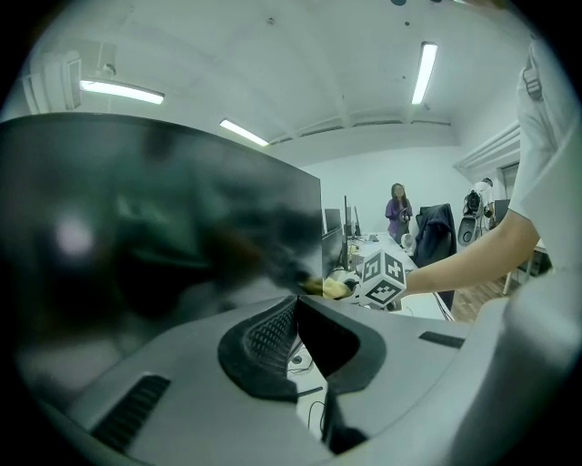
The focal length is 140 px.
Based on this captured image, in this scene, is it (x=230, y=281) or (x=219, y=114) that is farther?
(x=219, y=114)

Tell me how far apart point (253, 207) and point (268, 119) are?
3829 millimetres

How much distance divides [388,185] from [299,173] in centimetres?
347.2

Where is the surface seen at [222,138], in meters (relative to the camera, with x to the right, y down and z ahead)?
(-0.069, -0.091, 0.113)

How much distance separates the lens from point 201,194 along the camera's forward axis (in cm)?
10.3

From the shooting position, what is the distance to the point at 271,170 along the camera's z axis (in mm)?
175

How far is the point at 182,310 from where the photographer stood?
8.6 cm

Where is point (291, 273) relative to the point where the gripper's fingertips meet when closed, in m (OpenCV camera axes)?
(-0.009, 0.018, 0.110)

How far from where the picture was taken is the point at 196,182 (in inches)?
3.88

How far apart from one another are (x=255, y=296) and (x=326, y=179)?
3627 mm

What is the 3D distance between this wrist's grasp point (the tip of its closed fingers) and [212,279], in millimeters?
82

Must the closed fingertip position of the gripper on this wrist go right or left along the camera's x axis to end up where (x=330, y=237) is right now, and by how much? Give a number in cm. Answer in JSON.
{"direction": "right", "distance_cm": 24.7}

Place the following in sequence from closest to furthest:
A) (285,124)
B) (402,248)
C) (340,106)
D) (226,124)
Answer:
(402,248), (226,124), (340,106), (285,124)

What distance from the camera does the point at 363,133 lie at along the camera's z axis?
2.811m

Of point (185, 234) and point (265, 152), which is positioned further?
point (265, 152)

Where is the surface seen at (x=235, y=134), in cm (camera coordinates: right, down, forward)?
(-140.0, -239.5, 286.8)

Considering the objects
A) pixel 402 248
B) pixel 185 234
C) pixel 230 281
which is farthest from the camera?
pixel 402 248

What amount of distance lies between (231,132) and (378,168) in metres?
3.636

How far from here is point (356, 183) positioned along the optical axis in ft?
10.041

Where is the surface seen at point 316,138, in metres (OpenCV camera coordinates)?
(0.684, -2.540, 3.364)

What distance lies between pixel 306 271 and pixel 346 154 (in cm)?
370.3

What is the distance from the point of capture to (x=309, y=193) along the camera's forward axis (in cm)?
26.6

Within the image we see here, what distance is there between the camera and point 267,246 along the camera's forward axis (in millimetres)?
174

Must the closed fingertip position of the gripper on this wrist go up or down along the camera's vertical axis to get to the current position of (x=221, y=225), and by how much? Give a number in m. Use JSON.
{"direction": "up", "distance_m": 0.058}

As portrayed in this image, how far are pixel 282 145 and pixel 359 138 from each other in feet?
7.358

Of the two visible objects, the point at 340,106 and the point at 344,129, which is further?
the point at 344,129

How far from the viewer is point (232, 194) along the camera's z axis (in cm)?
12.9
